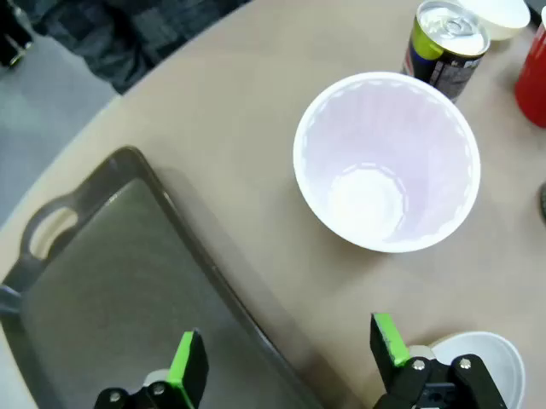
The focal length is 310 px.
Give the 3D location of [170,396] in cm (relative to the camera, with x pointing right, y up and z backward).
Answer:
(-3.2, -6.1, -8.6)

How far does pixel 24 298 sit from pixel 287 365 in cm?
27.1

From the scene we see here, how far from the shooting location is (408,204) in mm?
214

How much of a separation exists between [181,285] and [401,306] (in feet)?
0.59

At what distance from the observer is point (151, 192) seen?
9.95 inches

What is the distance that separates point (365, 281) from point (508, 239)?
156 mm

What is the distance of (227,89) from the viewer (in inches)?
10.89

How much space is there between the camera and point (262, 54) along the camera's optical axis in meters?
0.28

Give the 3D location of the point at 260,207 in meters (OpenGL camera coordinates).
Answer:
(-0.005, 0.003, -0.252)

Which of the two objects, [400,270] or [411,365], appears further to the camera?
[400,270]

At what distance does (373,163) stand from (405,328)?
137 mm

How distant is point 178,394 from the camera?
3.53 inches

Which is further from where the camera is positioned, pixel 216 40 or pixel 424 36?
pixel 216 40

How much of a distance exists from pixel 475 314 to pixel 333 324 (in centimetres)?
13.4

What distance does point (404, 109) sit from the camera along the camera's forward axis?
0.17 meters

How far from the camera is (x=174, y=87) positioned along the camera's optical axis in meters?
0.28

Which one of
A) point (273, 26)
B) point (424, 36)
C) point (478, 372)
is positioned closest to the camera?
point (478, 372)

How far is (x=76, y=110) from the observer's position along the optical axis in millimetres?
1281

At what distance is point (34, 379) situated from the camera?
22.5 centimetres

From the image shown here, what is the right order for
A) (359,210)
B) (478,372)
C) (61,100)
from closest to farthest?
1. (478,372)
2. (359,210)
3. (61,100)

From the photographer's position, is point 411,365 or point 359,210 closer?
point 411,365

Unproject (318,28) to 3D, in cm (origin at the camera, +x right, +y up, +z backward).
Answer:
(5.6, 19.5, -28.8)
